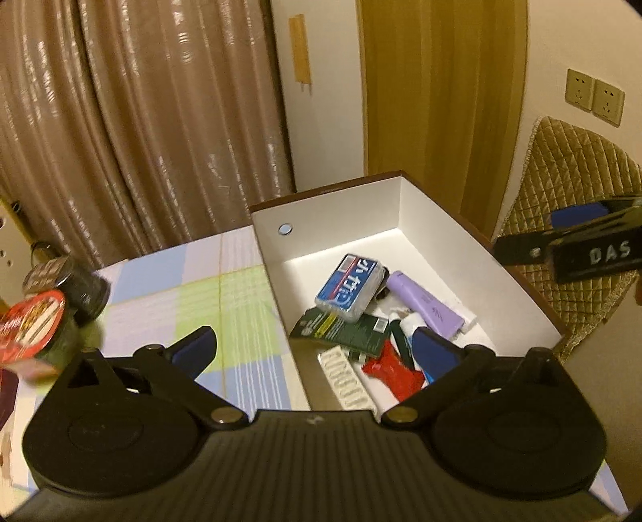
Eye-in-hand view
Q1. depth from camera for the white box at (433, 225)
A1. 40.4 cm

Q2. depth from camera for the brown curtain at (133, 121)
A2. 106.6 cm

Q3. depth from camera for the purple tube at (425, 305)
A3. 34.1 cm

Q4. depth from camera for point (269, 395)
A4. 31.7 cm

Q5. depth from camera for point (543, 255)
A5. 13.3 cm

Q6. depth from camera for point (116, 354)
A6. 36.1 cm

